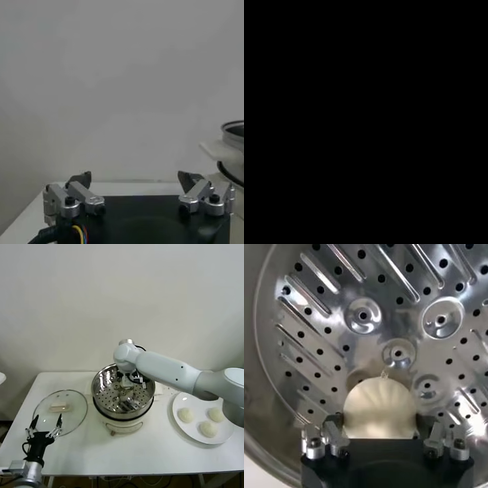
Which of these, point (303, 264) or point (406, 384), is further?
point (406, 384)

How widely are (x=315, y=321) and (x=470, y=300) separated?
13.9 centimetres

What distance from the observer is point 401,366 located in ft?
0.740

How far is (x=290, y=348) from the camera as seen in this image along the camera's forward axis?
8.70 inches

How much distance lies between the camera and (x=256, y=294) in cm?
18.6

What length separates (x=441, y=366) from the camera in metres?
0.222

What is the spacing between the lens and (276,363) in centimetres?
22.8

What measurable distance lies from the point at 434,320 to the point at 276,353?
0.157 m

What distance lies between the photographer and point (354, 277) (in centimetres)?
18.6

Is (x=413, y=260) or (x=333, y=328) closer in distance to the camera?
(x=413, y=260)

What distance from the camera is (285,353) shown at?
0.736 ft

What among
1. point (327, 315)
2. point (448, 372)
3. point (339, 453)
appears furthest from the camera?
point (448, 372)

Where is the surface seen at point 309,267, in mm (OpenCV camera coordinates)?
(-46, -81, 183)

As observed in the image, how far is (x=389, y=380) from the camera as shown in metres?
0.237

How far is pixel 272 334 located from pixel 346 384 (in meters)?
0.090

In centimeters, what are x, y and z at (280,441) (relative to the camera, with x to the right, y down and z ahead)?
(-8.4, 7.4, 21.6)

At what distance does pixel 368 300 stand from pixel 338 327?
0.038 m

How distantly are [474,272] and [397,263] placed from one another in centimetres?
6.4

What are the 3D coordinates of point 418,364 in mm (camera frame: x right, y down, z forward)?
(54, -2, 223)

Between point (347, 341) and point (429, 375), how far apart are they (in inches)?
3.61

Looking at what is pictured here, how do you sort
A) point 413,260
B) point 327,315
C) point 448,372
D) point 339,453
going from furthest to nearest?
point 448,372 → point 327,315 → point 413,260 → point 339,453

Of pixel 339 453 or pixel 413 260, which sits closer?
pixel 339 453

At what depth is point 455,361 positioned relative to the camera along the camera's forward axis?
0.218 meters
